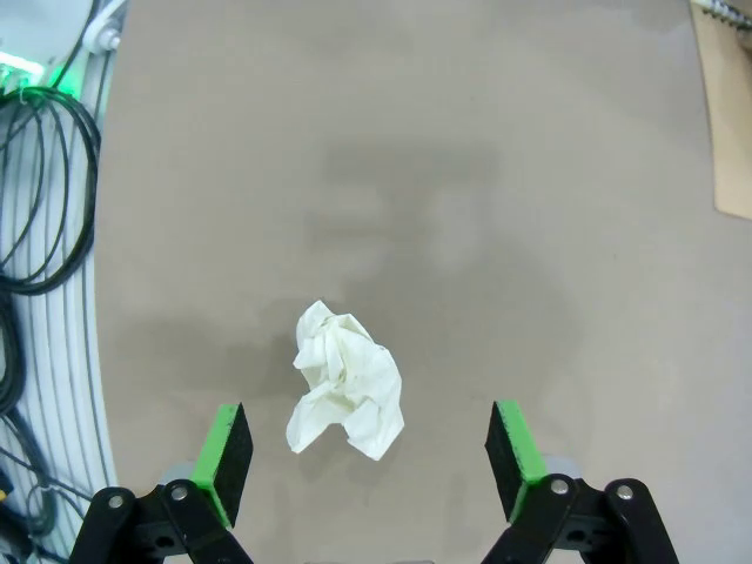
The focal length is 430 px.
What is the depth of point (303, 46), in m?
0.185
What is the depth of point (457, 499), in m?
0.206
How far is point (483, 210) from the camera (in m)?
0.191
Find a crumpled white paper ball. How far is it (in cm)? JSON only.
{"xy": [347, 394], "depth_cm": 16.9}
